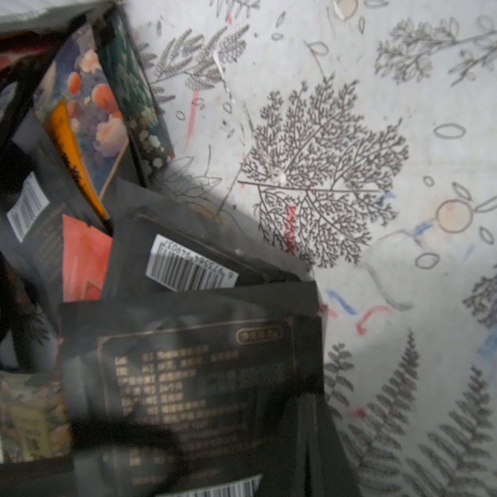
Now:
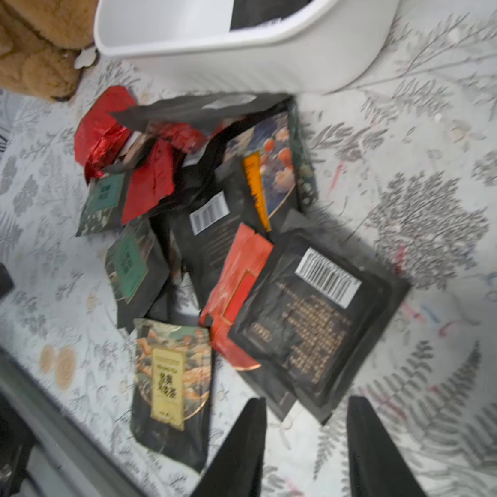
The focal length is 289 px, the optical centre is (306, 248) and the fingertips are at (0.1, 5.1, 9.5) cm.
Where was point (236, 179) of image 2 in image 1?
[45, 148]
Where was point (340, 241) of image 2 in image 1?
[205, 215]
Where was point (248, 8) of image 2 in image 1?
out of view
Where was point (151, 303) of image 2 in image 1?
out of view
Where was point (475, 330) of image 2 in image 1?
[406, 317]
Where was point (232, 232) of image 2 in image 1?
[60, 229]
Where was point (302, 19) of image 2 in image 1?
out of view
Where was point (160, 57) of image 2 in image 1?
out of view
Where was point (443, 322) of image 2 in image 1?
[360, 312]
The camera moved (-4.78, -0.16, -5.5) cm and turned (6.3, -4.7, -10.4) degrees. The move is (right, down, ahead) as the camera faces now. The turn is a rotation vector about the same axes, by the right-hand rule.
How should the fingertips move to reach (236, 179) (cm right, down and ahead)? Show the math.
Same point in image 1: (45, 148)
Lens distortion: small
Corrected for the turn = (45, 148) rotated by (-6.3, 4.7, 10.4) degrees = (110, 149)
Shift in x = 110 - 236 = -126 px
Pixels from centre = 110 - 306 = -196 px
Depth = (focal length * move right - pixels from centre * move ahead) / shift = (289 * (-4.78) - (-196) * (-5.5)) / (-126) = (-1381.42 - 1078) / (-126) = -2459.42 / (-126) = 19.5 cm
Right of the camera: about -4.7 cm
Down from the camera: about -4.4 cm
From the fingertips = (right, down, depth) - fingertips = (-4.7, -4.4, 19.5) - (0.1, 5.1, 9.5) = (-4.8, -9.5, 10.0) cm
Is that point where the fingertips would close? no
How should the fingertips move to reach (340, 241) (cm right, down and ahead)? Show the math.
Same point in image 1: (205, 215)
Lens distortion: small
Corrected for the turn = (205, 215) rotated by (-6.3, 4.7, 10.4) degrees = (236, 232)
Shift in x = 236 - 340 = -104 px
Pixels from centre = 236 - 306 = -70 px
Depth = (focal length * move right - pixels from centre * move ahead) / shift = (289 * (-4.78) - (-70) * (-5.5)) / (-104) = (-1381.42 - 385) / (-104) = -1766.42 / (-104) = 17.0 cm
Right of the camera = (x - centre x) * depth / focal length = (340 - 306) * 17.0 / 289 = 2.0 cm
Down from the camera = (y - centre y) * depth / focal length = (241 - 248) * 17.0 / 289 = -0.4 cm
From the fingertips = (right, down, depth) - fingertips = (2.0, -0.4, 17.0) - (0.1, 5.1, 9.5) = (1.9, -5.5, 7.5) cm
Is that point where the fingertips would close? no
